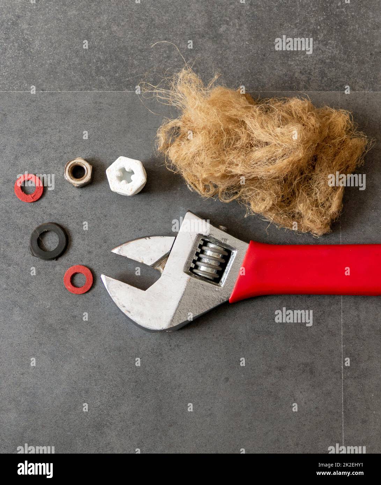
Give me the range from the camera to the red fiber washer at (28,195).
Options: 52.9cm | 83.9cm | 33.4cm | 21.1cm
33.4cm

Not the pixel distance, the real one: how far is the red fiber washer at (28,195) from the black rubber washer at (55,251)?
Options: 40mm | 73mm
40mm

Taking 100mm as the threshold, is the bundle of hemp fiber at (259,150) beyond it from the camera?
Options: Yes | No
Yes

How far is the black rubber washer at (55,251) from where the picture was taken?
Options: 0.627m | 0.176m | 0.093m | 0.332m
0.332m

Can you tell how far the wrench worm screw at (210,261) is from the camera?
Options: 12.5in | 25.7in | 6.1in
12.5in

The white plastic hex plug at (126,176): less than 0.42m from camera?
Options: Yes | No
Yes

